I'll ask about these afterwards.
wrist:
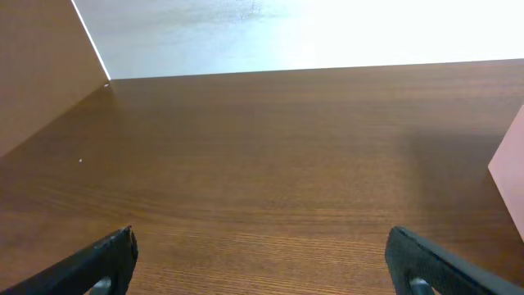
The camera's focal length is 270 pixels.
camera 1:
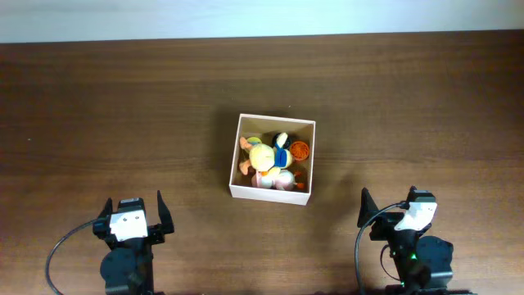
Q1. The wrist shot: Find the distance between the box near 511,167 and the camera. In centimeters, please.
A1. 26.0

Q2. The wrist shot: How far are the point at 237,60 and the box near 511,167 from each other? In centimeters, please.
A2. 51.2

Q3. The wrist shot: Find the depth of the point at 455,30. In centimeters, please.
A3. 50.1

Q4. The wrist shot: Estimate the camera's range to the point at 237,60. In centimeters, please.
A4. 60.9

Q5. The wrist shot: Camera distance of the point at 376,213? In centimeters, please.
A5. 27.8

